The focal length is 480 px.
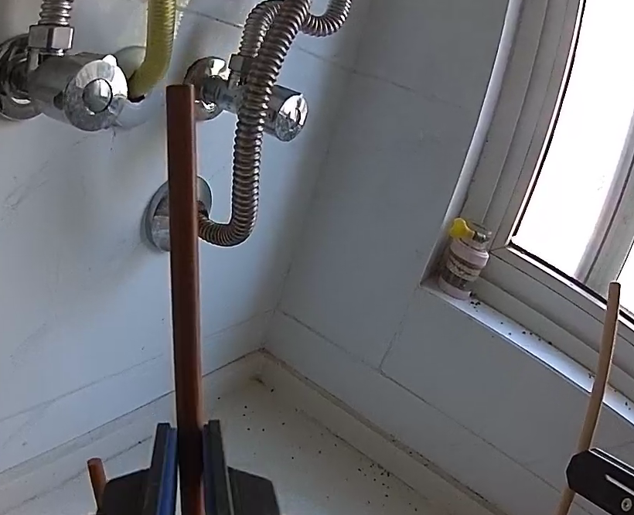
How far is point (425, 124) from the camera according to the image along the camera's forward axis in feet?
1.525

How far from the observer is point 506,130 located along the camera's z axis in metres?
0.486

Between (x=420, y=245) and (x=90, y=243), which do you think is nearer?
(x=90, y=243)

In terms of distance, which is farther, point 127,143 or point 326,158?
point 326,158

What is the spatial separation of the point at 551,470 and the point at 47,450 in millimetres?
511

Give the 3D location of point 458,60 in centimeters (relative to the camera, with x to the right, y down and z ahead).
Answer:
(15.0, -19.7, 43.6)

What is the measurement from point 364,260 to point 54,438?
0.360m

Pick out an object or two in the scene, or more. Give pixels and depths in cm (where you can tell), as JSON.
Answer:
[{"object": "brown chopstick", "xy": [185, 287]}, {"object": "valves", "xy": [90, 97], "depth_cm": 16.8}, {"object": "pale chopstick", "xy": [588, 425], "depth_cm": 18.3}]

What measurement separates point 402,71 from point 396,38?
37 millimetres

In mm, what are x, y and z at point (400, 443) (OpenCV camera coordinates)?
(107, 212, 526)

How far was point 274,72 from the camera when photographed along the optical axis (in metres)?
0.247

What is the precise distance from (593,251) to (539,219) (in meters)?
0.077

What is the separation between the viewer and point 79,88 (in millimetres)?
162

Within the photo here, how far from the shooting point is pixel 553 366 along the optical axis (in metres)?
0.437

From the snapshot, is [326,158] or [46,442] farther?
[326,158]

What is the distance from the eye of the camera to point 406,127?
0.475 metres

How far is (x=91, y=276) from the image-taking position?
30.2 cm

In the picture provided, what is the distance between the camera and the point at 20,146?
21.5 cm
